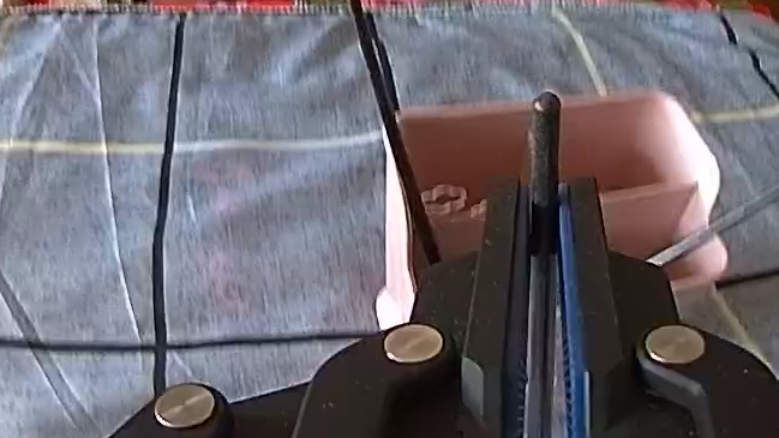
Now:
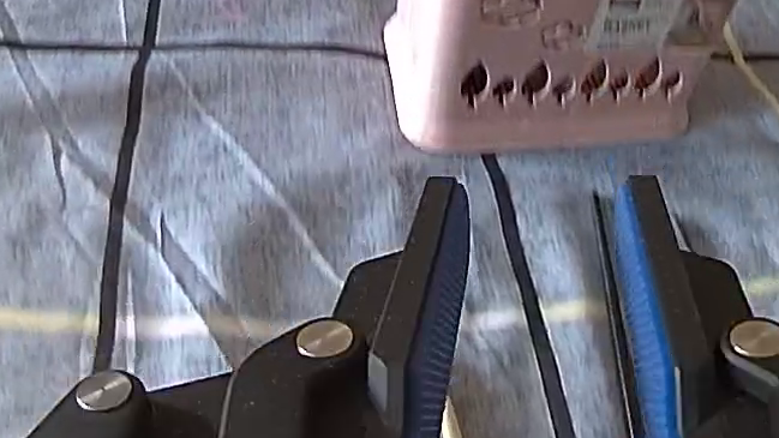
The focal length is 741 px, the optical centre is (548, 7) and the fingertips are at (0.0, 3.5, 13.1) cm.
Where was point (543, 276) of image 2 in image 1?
out of view
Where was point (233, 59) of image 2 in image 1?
[242, 358]
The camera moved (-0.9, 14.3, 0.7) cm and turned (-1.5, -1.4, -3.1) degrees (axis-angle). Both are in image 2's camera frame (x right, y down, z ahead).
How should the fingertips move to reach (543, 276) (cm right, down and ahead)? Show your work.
Same point in image 1: out of view, so can't triangulate
Depth ≈ 28.4 cm
Right of the camera ≈ -0.2 cm
Down from the camera ≈ 10.8 cm
Offset = (right, down, depth) - fingertips = (-0.2, 10.8, 28.4) - (0.0, 3.5, 13.1) = (-0.2, 7.3, 15.3) cm
Between the fingers? no
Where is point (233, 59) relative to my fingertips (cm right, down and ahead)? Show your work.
Same point in image 1: (242, 358)
Lens distortion: too large to triangulate
Depth ≈ 33.8 cm
Right of the camera ≈ -15.4 cm
Down from the camera ≈ 2.5 cm
Offset = (right, down, depth) - fingertips = (-15.4, 2.5, 33.8) - (0.0, 3.5, 13.1) = (-15.4, -1.0, 20.7) cm
Between the fingers? no
